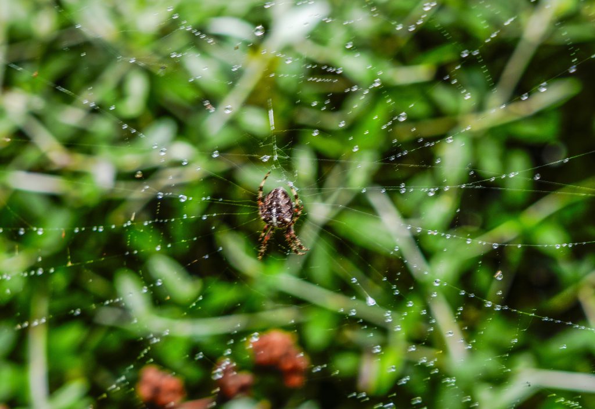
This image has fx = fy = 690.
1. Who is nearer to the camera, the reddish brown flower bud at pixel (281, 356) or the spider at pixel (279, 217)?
The reddish brown flower bud
